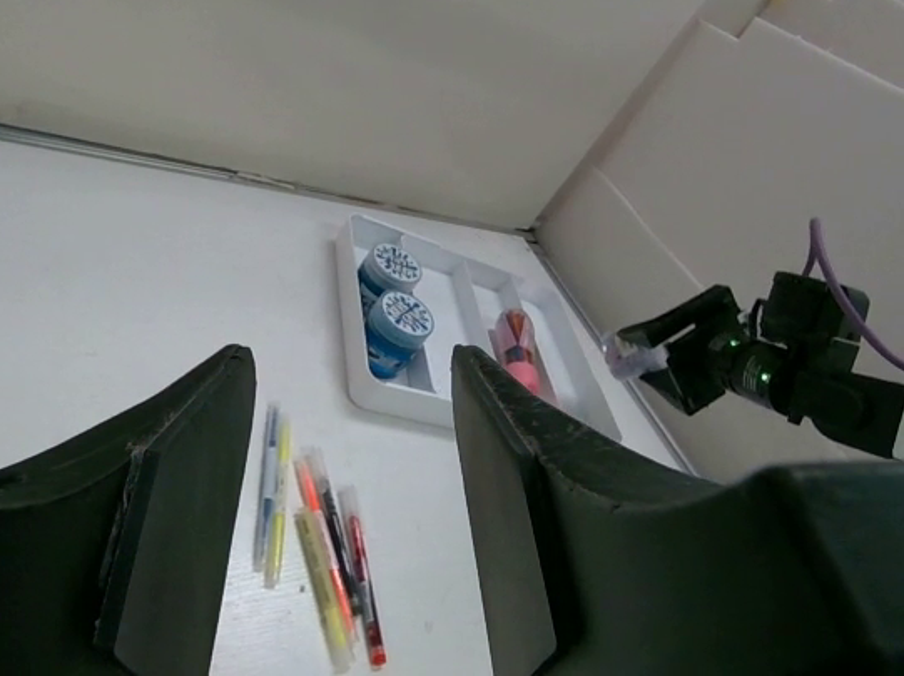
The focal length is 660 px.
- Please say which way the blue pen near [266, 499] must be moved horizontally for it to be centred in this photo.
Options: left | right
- right
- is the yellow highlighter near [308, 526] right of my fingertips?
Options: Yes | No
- No
